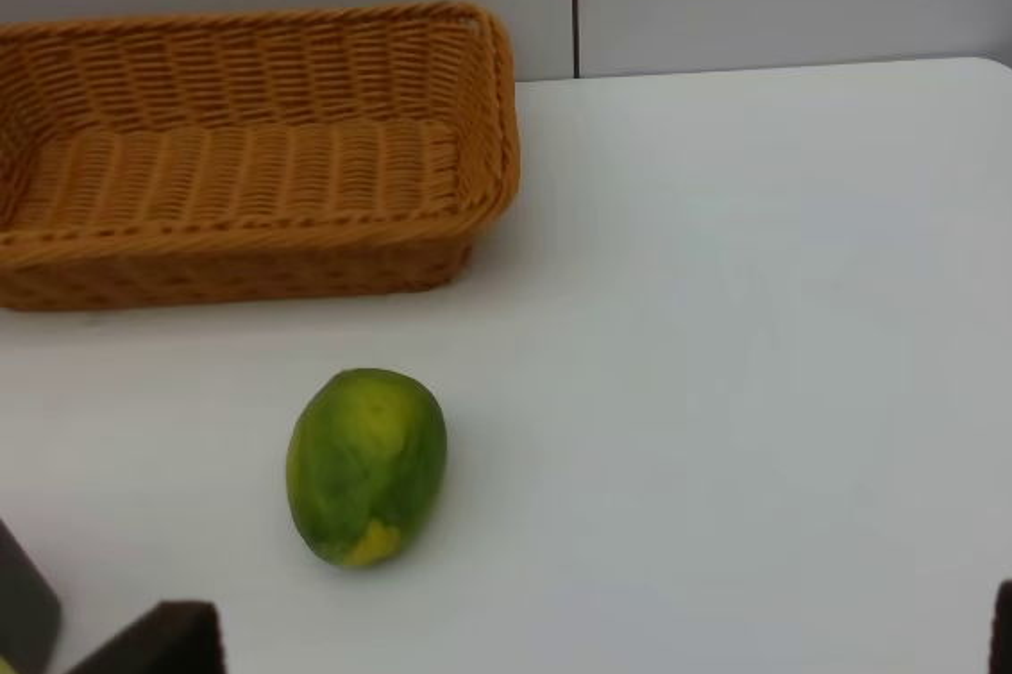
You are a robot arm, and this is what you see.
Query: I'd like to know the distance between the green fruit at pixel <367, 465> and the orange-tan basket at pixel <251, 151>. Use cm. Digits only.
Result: 29.0
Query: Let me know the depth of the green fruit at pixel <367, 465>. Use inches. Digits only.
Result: 16.0
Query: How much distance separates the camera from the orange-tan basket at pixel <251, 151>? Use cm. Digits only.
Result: 62.3
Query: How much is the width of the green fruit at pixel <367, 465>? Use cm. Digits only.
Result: 6.1
